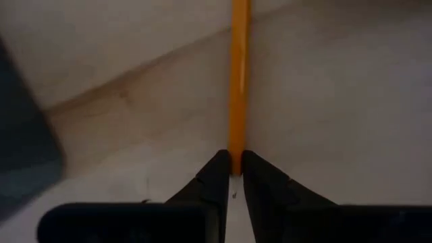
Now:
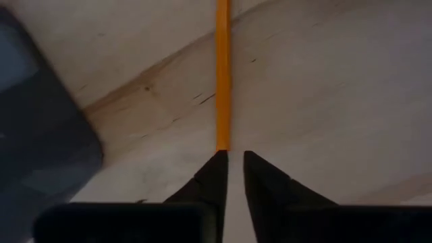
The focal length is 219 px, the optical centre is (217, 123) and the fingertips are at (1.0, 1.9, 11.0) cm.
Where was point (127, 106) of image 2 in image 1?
[97, 112]
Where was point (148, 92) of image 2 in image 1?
[122, 98]
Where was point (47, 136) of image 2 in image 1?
out of view
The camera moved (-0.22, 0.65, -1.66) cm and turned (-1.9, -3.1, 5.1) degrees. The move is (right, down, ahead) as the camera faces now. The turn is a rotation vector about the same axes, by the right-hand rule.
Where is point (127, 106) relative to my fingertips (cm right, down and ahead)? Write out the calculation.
Match in image 1: (97, 112)
Lens distortion: small
Without the rotation = (97, 112) rotated by (1.9, 3.1, -5.1) degrees = (111, 115)
Disparity in x = 111 - 127 = -16 px
Pixels from centre = 111 - 217 = -106 px
Depth = (focal length × move right - pixels from centre × move ahead) / disparity = (219 × (-0.22) - (-106) × (-1.66)) / (-16) = (-48.18 - 175.96) / (-16) = -224.14 / (-16) = 14.0 cm
Right of the camera = (x - centre x) × depth / focal length = (127 - 217) × 14.0 / 219 = -5.8 cm
Down from the camera = (y - centre y) × depth / focal length = (106 - 123) × 14.0 / 219 = -1.1 cm
Offset = (right, down, depth) - fingertips = (-5.8, -1.1, 14.0) - (1.0, 1.9, 11.0) = (-6.8, -3.0, 3.0) cm
If I closed now, would that point be between the fingertips? no
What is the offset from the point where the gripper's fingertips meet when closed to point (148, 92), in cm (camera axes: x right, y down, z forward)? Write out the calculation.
Match in image 1: (122, 98)
Lens distortion: small
Without the rotation = (122, 98) rotated by (1.9, 3.1, -5.1) degrees = (133, 99)
Disparity in x = 133 - 148 = -15 px
Pixels from centre = 133 - 217 = -84 px
Depth = (focal length × move right - pixels from centre × move ahead) / disparity = (219 × (-0.22) - (-84) × (-1.66)) / (-15) = (-48.18 - 139.44) / (-15) = -187.62 / (-15) = 12.5 cm
Right of the camera = (x - centre x) × depth / focal length = (148 - 217) × 12.5 / 219 = -3.9 cm
Down from the camera = (y - centre y) × depth / focal length = (92 - 123) × 12.5 / 219 = -1.8 cm
Offset = (right, down, depth) - fingertips = (-3.9, -1.8, 12.5) - (1.0, 1.9, 11.0) = (-4.9, -3.7, 1.5) cm
If I closed now, would that point be between the fingertips? no
